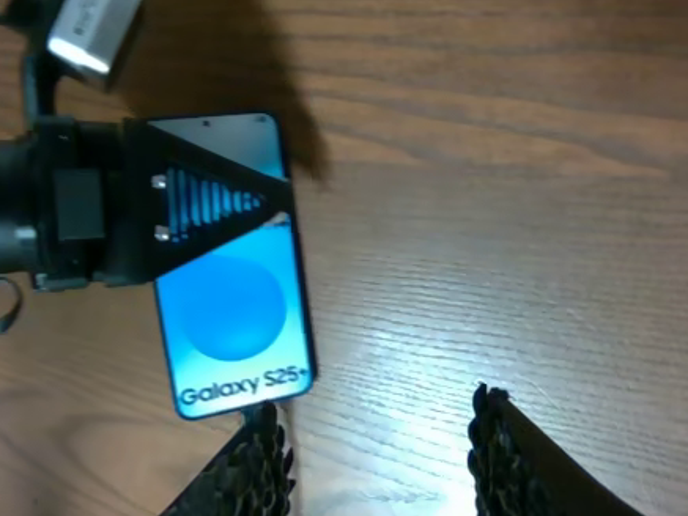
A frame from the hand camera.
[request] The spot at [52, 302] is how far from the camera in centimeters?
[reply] 36.9 cm
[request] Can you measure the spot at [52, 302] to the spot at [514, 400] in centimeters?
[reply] 31.7 cm
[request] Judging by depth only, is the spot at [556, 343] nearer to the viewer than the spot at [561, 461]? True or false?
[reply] false
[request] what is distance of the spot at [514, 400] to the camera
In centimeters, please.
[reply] 25.1 cm
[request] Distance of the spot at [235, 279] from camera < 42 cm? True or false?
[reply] true
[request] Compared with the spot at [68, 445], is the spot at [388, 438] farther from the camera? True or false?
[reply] false
